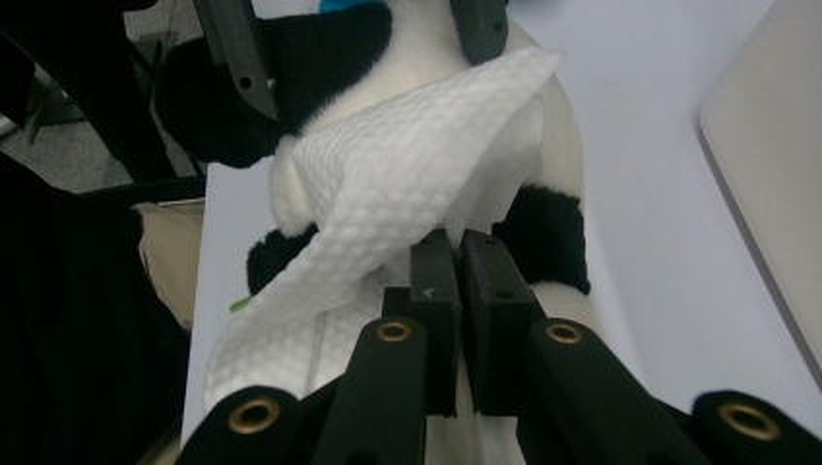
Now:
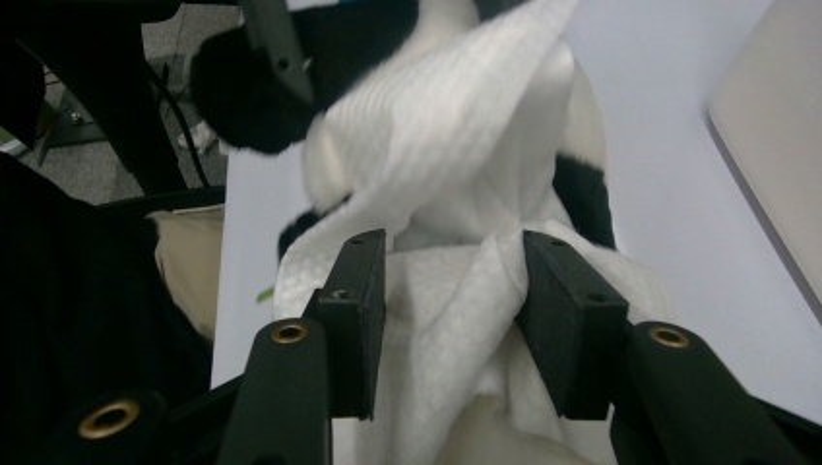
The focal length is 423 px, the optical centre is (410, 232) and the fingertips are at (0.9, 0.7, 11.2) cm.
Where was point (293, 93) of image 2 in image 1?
[259, 112]
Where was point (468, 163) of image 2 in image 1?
[418, 222]
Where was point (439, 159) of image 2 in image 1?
[387, 217]
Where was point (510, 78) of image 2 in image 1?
[473, 137]
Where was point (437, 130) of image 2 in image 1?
[387, 187]
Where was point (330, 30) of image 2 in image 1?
[299, 46]
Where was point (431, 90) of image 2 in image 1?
[389, 142]
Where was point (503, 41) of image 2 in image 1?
[472, 97]
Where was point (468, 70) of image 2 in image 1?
[430, 125]
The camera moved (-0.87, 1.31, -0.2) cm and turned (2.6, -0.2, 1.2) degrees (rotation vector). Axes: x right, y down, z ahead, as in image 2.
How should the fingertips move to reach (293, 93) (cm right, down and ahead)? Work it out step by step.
In image 1: (259, 112)
Lens distortion: small
Without the rotation = (259, 112) rotated by (-2.6, 0.2, -1.2) degrees = (260, 136)
Disparity in y = 136 - 93 = 43 px
Pixels from centre = 136 - 232 = -96 px
Depth = (focal length * move down - pixels from centre * move ahead) / disparity = (423 * 1.31 - (-96) * (-0.2)) / 43 = (554.13 - 19.2) / 43 = 534.93 / 43 = 12.4 cm
Right of the camera = (x - centre x) * depth / focal length = (293 - 410) * 12.4 / 423 = -3.4 cm
Down from the camera = (y - centre y) * depth / focal length = (93 - 232) * 12.4 / 423 = -4.1 cm
From the fingertips = (right, down, depth) - fingertips = (-3.4, -4.1, 12.4) - (0.9, 0.7, 11.2) = (-4.3, -4.8, 1.2) cm
Between the fingers? no
